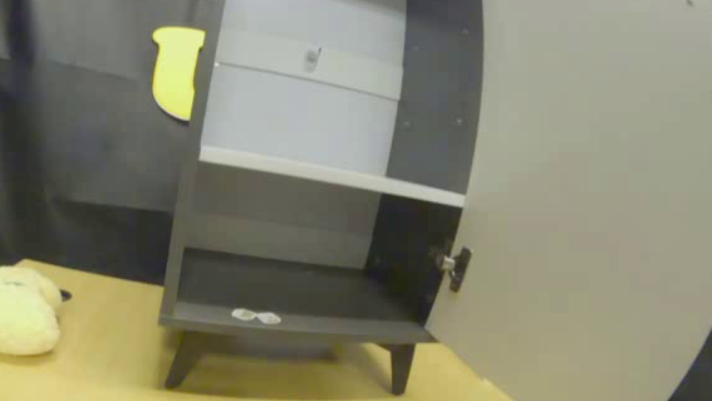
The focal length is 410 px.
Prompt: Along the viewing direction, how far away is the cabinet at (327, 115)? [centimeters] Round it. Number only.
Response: 71

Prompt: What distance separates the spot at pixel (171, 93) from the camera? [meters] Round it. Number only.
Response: 0.90

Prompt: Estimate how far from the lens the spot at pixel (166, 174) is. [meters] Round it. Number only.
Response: 0.86

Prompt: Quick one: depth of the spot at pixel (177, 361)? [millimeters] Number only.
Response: 427

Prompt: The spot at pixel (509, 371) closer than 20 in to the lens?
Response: Yes.

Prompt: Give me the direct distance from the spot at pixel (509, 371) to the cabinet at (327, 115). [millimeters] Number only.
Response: 544

